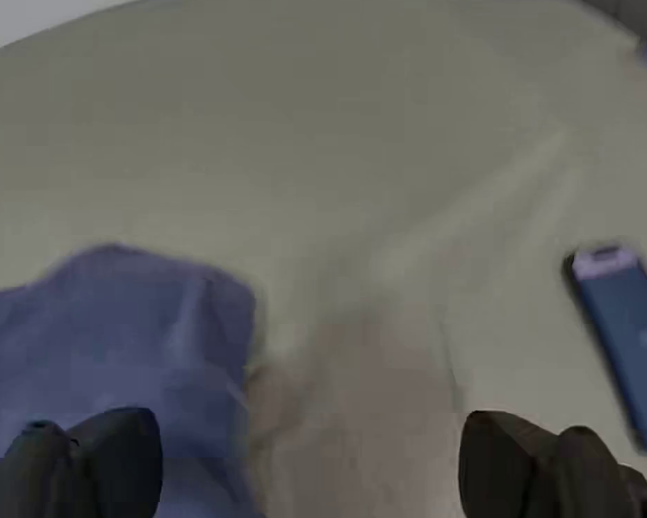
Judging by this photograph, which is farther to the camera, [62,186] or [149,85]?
[149,85]

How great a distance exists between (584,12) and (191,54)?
68.7cm

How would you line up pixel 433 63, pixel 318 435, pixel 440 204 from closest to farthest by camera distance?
pixel 318 435
pixel 440 204
pixel 433 63

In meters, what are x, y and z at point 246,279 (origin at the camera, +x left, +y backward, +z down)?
(0.051, -0.259, 0.014)

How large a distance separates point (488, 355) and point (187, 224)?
22.9 cm

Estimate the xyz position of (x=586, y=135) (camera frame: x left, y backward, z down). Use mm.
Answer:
(-267, -328, -120)

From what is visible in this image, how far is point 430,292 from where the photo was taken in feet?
0.813

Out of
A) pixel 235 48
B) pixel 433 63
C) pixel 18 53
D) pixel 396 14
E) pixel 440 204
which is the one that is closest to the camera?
pixel 440 204

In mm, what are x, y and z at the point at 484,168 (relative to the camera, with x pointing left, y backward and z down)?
(-136, -311, -75)

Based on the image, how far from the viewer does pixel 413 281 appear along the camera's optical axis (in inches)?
9.96

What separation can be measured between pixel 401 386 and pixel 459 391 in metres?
0.034

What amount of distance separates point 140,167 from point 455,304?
0.952ft

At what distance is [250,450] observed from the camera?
0.642 feet

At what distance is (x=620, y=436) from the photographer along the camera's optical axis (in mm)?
180

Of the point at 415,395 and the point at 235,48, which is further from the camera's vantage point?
the point at 235,48

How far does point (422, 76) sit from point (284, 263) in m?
0.285

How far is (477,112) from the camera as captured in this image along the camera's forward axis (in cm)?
35.8

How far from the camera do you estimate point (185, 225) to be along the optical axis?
11.29 inches

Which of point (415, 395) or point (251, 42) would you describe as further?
point (251, 42)

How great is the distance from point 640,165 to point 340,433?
367mm

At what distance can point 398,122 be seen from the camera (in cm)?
35.2

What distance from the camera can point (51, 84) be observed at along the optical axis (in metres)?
0.480

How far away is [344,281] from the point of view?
25.5 centimetres
